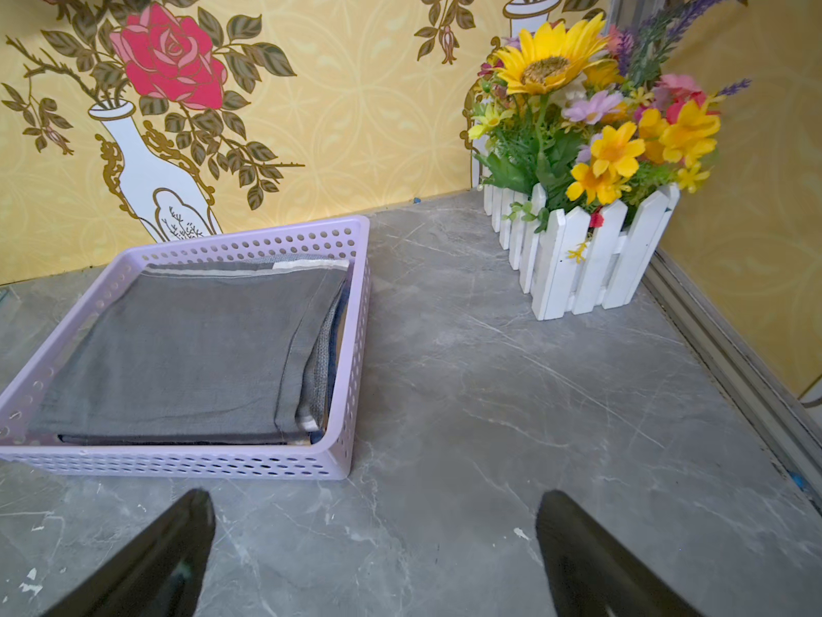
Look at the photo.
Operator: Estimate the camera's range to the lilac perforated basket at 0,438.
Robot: Roughly 31.5 centimeters.
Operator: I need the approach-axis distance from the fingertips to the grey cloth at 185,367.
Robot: Roughly 20.6 centimeters.
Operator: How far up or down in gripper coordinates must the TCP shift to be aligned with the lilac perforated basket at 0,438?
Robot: Down: 15.0 centimeters.
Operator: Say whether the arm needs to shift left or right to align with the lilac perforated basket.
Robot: Left.
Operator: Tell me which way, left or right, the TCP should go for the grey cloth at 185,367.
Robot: Left.
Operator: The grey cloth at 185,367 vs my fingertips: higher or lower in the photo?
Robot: Higher.
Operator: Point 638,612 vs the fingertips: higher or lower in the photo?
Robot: Lower.
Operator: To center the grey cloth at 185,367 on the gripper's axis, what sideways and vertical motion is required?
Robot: Left: 17.4 centimeters, down: 10.3 centimeters.
